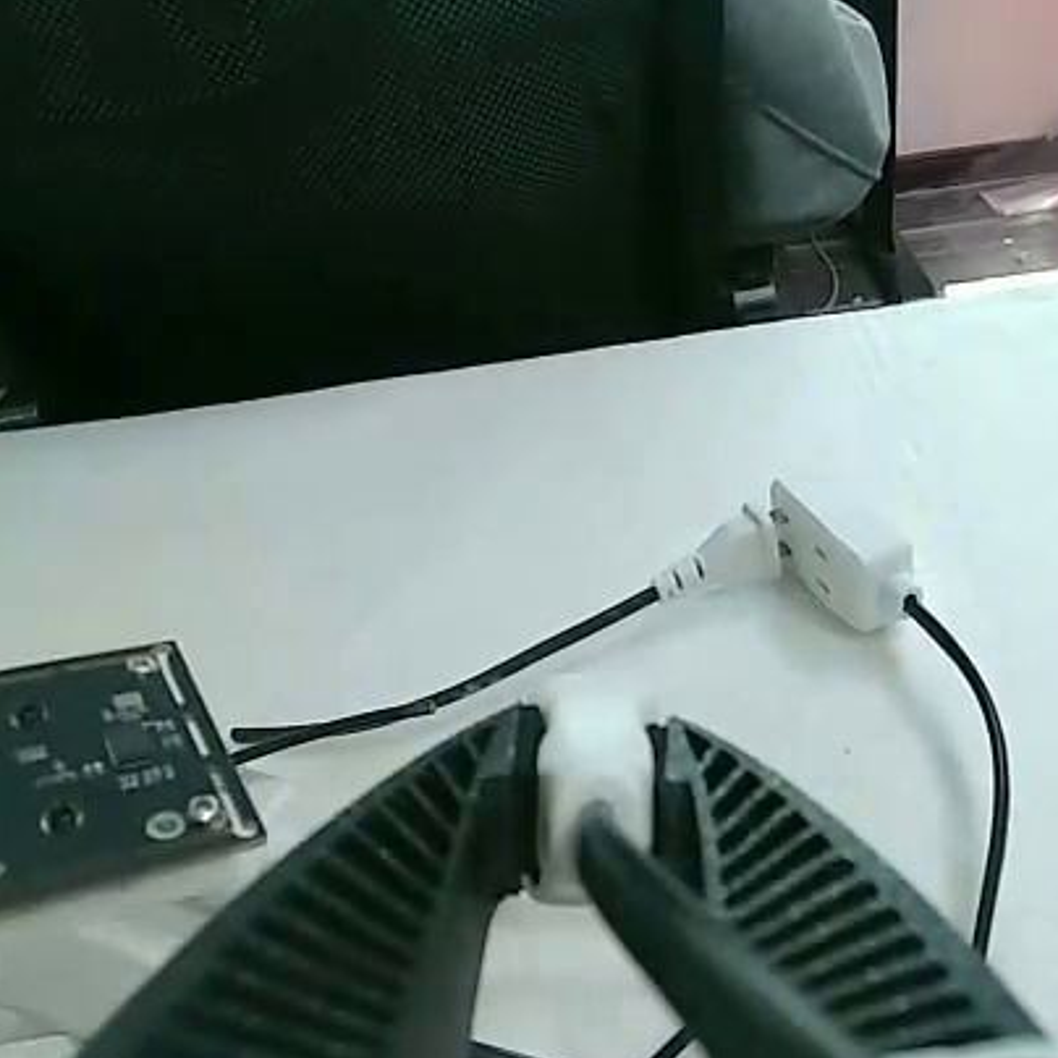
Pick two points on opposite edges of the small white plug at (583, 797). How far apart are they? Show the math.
True span ≈ 1.2 cm
Edges: (537, 794), (649, 803)
Apparent span = √((649 − 537)² + (803 − 794)²) = 112 px
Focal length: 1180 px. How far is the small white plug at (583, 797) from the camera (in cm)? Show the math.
Depth = focal length × true span / apparent span = 1180 × 1.2 / 112 = 12.6 cm
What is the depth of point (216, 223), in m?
0.623
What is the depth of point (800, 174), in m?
0.675
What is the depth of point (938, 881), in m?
0.274
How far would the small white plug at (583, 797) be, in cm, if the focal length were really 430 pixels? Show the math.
Depth = focal length × true span / apparent span = 430 × 1.2 / 112 = 4.6 cm
